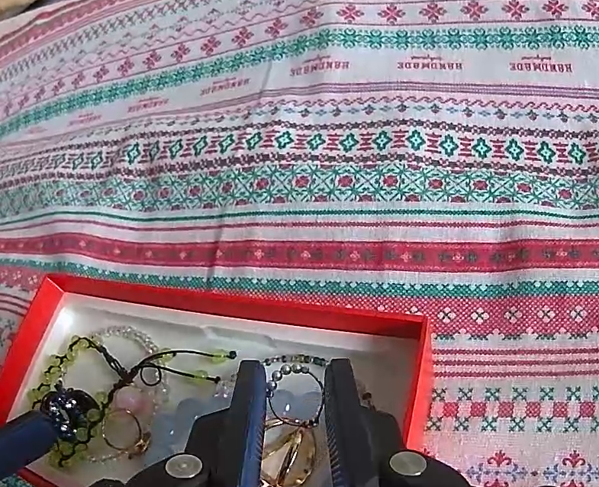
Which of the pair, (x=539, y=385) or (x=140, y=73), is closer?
(x=539, y=385)

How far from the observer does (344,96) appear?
0.912 feet

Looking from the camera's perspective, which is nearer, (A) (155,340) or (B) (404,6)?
(A) (155,340)

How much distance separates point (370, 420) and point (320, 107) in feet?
0.725

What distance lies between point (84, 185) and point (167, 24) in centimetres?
17.4

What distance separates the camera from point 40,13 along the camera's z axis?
0.458 meters

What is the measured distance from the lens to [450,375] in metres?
0.182

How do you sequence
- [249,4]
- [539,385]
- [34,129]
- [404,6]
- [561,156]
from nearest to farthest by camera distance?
1. [539,385]
2. [561,156]
3. [404,6]
4. [249,4]
5. [34,129]

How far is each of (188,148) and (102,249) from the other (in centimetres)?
8.2

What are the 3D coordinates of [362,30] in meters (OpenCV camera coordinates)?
(0.043, -0.145, 0.296)

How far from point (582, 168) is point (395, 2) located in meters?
0.177

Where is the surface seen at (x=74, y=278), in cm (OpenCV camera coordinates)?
(-10.7, 1.6, 20.4)

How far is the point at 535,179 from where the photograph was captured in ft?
0.698

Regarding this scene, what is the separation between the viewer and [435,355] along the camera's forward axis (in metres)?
0.189

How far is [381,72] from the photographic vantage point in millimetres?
279

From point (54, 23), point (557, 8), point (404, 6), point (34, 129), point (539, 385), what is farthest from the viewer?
point (54, 23)

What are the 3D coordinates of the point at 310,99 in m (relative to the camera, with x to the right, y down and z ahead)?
(0.007, -0.090, 0.283)

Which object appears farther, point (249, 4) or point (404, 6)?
point (249, 4)

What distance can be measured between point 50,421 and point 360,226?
0.162m

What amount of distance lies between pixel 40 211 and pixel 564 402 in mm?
333

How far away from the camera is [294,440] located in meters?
0.139

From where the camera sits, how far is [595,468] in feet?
0.445

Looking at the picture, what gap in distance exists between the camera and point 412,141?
0.240m
